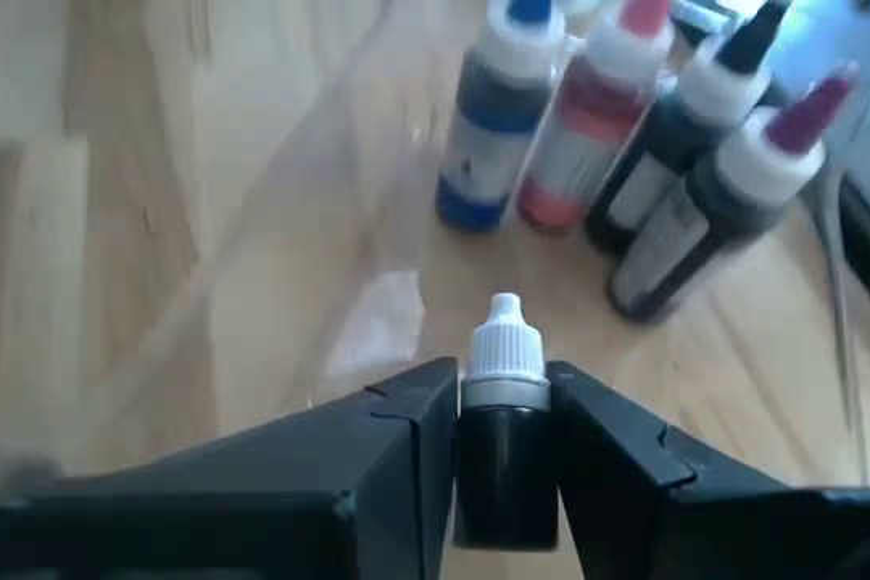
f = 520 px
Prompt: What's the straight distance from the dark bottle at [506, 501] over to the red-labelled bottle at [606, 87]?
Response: Around 0.152m.

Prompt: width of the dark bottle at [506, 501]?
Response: Somewhere near 0.016m.

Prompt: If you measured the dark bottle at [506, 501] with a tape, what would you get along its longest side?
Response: My estimate is 0.048m.

